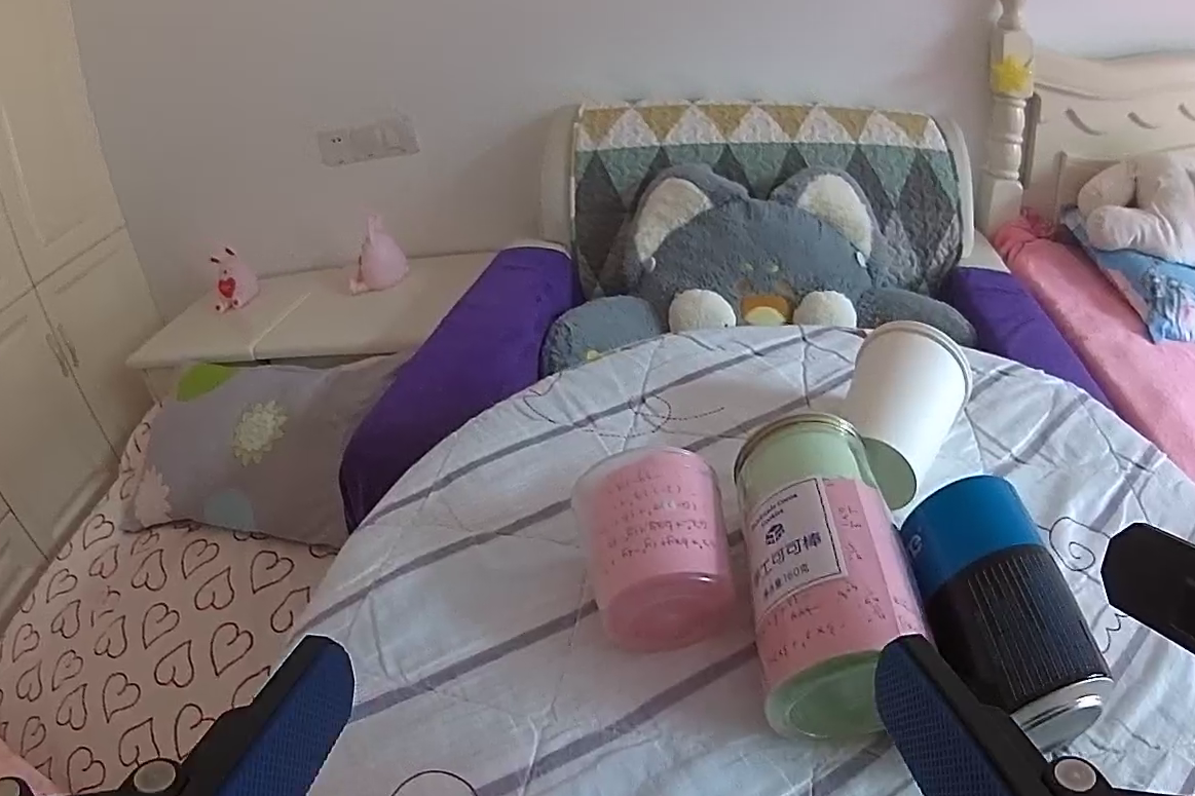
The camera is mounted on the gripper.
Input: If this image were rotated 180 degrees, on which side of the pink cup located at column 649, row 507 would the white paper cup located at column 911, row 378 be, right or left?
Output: Left
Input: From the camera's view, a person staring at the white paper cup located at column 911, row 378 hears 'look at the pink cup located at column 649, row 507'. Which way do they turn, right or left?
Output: Left
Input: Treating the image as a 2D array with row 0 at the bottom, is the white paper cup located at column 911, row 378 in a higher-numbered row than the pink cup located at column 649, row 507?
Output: Yes
